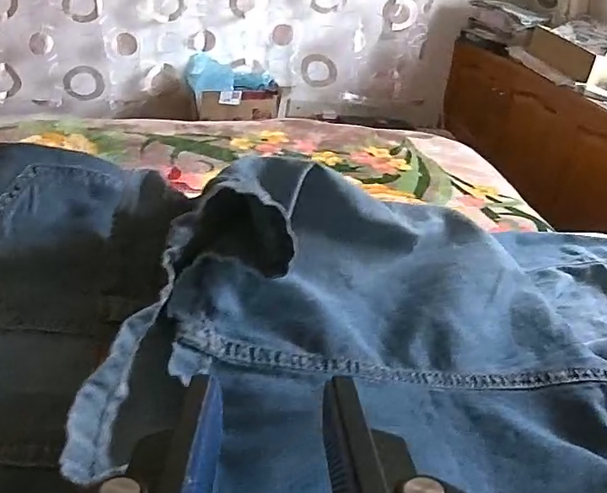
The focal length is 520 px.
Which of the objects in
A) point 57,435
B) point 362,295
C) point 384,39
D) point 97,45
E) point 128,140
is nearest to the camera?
point 57,435

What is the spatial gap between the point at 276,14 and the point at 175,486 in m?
2.051

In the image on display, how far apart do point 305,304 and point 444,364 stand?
0.274 ft

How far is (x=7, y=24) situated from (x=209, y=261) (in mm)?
1865

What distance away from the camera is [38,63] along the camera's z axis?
1.685 m

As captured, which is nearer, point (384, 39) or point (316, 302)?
point (316, 302)

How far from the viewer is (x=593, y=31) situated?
5.569 feet

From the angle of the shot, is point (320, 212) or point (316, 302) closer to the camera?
point (316, 302)

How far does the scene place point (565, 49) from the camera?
1.635 meters

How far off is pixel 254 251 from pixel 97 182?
0.513 feet

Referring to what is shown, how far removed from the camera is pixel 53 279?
26.8 centimetres

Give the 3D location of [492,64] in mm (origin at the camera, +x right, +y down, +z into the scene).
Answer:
(795, -757, 1962)

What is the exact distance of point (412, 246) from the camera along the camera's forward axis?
1.129ft

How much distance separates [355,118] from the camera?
7.043ft

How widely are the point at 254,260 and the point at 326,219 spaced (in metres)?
0.078

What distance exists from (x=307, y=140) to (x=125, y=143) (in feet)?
1.577

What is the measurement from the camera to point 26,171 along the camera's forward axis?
1.036ft

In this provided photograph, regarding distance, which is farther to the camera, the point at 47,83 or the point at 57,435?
the point at 47,83

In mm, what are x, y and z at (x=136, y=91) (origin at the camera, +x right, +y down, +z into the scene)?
(-644, -610, 1883)

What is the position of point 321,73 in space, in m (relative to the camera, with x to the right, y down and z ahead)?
(0.080, -0.712, 2.050)

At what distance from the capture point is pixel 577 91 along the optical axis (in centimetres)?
156.1

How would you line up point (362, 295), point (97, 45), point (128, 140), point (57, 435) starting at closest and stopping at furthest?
1. point (57, 435)
2. point (362, 295)
3. point (128, 140)
4. point (97, 45)

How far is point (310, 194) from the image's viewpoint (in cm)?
30.8
